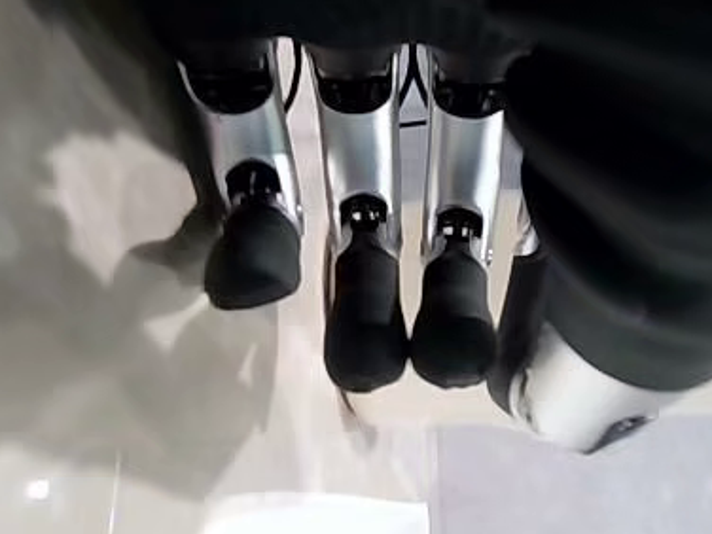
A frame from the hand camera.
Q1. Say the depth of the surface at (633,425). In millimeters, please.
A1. 101 millimeters from the camera.

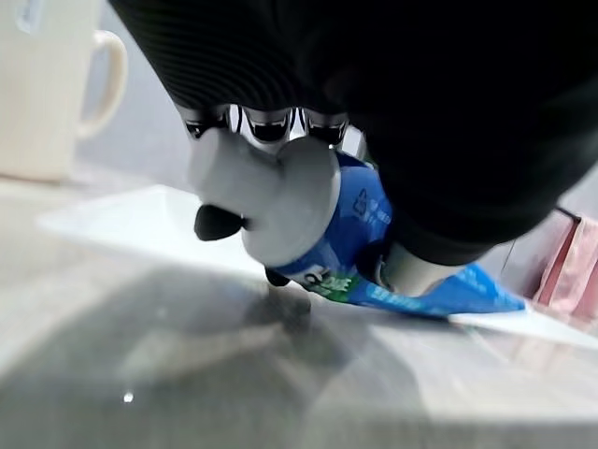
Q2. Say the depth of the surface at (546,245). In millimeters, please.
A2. 767 millimeters from the camera.

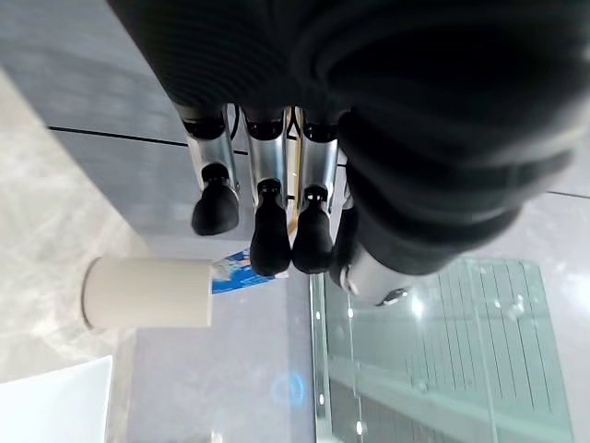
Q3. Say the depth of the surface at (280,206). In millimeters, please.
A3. 145 millimeters from the camera.

